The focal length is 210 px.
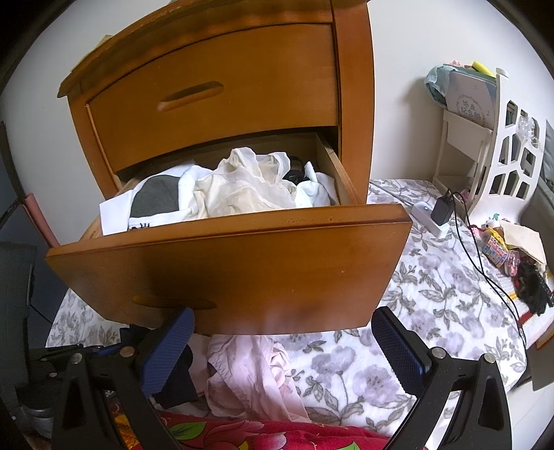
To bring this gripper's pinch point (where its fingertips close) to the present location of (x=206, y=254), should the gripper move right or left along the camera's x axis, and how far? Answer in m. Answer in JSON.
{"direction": "left", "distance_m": 0.048}

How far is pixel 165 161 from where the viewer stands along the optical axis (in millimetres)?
369

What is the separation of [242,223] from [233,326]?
5.11 inches

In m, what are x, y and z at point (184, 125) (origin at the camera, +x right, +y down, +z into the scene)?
(-0.135, -0.165, 0.241)

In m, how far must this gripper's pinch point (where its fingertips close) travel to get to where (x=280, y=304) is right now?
0.040

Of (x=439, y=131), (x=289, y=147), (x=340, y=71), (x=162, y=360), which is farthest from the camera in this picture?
(x=439, y=131)

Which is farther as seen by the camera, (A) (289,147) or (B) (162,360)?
(A) (289,147)

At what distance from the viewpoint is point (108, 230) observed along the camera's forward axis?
24.5 centimetres

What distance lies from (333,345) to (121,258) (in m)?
0.314

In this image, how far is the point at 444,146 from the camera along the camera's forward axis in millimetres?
536

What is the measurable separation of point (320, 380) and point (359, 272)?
230mm

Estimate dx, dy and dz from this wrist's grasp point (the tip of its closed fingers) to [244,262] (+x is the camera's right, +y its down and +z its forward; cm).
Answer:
(-2.4, -2.4, 0.2)

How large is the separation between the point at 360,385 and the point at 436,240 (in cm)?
38.8

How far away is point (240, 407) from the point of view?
0.225m

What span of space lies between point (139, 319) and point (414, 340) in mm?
282

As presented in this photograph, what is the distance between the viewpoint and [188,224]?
125 mm

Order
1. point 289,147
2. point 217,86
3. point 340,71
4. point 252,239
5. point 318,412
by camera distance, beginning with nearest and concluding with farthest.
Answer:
point 252,239 < point 340,71 < point 217,86 < point 318,412 < point 289,147

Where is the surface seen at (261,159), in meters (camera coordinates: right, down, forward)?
(-0.020, -0.090, 0.215)

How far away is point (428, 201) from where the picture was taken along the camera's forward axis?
1.770ft

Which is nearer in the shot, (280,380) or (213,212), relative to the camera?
(213,212)

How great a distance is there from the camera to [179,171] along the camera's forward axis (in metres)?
0.309

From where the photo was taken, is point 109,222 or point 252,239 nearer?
point 252,239

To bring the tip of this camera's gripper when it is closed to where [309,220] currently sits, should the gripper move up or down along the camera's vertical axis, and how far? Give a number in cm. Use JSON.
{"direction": "up", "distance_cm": 4.9}

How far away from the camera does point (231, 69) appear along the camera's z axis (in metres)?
0.192

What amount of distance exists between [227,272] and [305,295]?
0.199 ft

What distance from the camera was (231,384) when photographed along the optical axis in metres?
0.232

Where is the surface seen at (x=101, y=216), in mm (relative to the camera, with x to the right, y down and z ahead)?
(-276, -41, 239)
